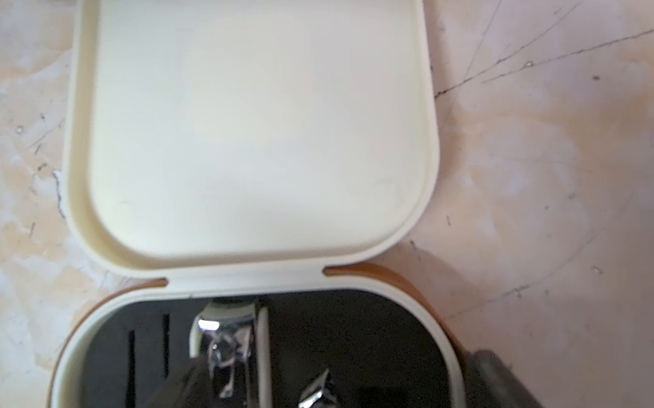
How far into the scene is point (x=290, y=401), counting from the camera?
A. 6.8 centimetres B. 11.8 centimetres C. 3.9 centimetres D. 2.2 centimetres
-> B.
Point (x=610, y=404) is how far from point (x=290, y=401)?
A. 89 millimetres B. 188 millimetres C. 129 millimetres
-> A.
